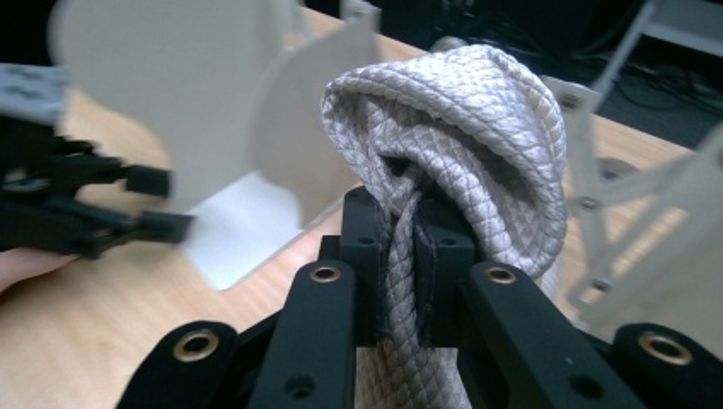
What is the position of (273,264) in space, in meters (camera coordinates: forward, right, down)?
(0.276, -0.065, 0.045)

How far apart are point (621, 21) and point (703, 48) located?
301 millimetres

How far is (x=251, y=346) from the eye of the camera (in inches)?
2.48

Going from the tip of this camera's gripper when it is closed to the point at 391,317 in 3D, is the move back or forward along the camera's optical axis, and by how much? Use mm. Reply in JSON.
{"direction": "back", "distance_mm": 27}

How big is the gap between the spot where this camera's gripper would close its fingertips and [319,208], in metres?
0.18

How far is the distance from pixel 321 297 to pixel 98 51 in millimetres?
212

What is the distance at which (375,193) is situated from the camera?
0.321ft

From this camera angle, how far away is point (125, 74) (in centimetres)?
21.3

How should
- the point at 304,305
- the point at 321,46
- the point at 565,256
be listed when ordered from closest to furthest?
the point at 304,305
the point at 321,46
the point at 565,256

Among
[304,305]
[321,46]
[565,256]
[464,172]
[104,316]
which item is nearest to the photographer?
[304,305]

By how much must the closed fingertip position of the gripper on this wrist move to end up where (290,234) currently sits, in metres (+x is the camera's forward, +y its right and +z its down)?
(0.181, -0.064, 0.017)

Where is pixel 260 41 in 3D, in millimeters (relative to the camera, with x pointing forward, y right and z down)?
(271, -74, -119)

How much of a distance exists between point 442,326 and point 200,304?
0.727ft

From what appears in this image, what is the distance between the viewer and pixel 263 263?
0.907ft

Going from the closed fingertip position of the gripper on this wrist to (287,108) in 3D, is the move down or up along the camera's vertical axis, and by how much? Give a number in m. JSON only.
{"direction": "up", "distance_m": 0.060}

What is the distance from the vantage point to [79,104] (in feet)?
1.30

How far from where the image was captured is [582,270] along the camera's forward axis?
277 mm

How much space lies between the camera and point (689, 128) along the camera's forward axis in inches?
56.74

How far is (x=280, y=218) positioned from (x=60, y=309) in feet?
0.53

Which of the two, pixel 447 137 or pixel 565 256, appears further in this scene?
pixel 565 256

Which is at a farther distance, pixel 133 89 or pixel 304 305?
pixel 133 89

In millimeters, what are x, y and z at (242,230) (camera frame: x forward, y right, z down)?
(295, -94, 21)

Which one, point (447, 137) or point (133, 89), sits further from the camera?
point (133, 89)

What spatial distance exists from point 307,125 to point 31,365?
0.23m

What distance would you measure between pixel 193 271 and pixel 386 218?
0.22 metres

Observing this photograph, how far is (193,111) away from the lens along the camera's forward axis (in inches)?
10.26

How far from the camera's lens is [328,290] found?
6.7cm
